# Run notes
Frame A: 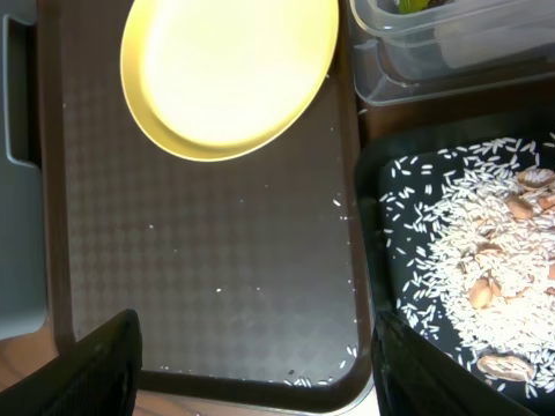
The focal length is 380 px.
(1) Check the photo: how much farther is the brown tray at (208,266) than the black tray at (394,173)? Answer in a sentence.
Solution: The brown tray at (208,266) is 0.047 metres farther back.
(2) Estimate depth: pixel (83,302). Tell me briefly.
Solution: Somewhere near 0.346 metres.
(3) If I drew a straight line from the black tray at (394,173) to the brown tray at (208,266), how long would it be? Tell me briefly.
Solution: About 0.157 metres apart.
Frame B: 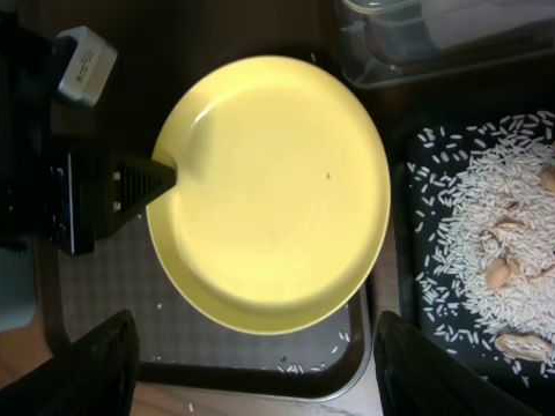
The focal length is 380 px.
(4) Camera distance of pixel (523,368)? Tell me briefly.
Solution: Roughly 0.227 metres.
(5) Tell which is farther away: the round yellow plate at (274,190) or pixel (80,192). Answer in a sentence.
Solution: The round yellow plate at (274,190) is the more distant one.
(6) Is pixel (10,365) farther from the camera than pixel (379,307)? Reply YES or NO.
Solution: YES
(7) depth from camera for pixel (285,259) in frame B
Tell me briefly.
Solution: 0.269 metres.
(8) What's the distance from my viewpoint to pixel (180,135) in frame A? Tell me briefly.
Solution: 0.309 metres, roughly.
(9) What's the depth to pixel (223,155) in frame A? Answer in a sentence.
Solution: The camera is 0.286 metres from pixel (223,155) in frame A.
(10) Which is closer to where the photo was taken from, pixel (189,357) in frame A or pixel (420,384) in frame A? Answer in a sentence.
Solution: That's pixel (420,384) in frame A.
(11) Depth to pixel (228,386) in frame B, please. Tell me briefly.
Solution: About 0.285 metres from the camera.
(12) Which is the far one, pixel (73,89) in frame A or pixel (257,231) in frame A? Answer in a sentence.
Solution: Pixel (73,89) in frame A is deeper.
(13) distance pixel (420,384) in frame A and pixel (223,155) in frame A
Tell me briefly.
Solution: Around 0.242 metres.
